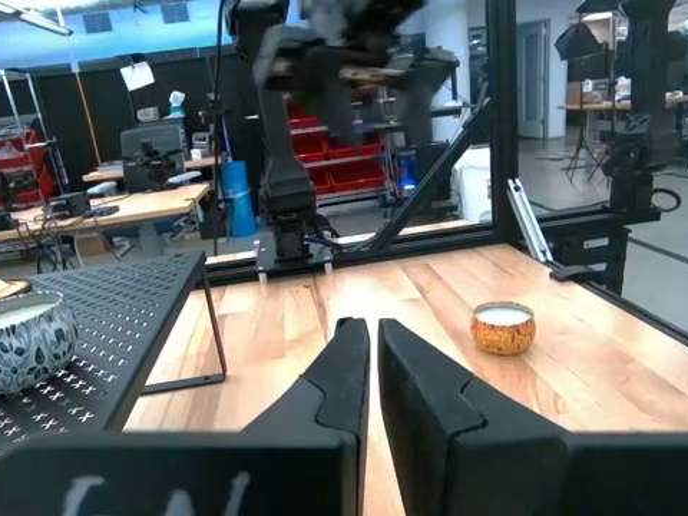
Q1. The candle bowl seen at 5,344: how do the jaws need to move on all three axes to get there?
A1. 16.7 cm left, 5.6 cm down and 9.6 cm forward to get there.

